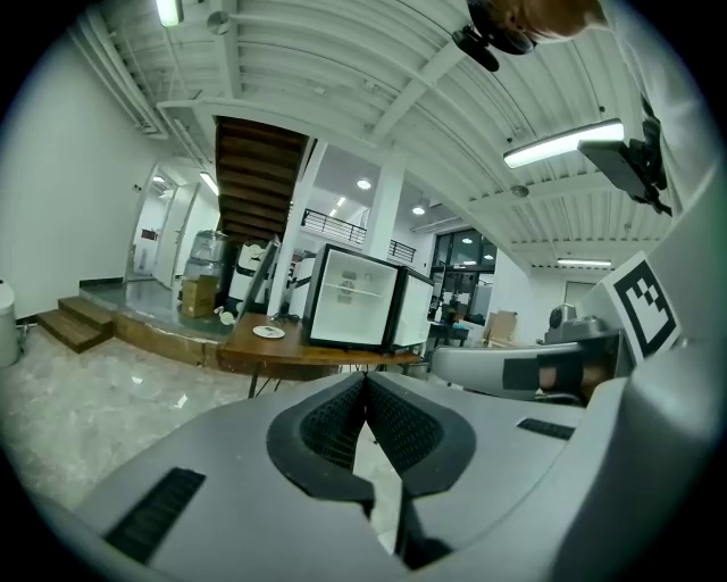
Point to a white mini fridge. (352, 299)
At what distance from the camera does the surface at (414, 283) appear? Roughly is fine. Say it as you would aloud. One hundred eight centimetres.
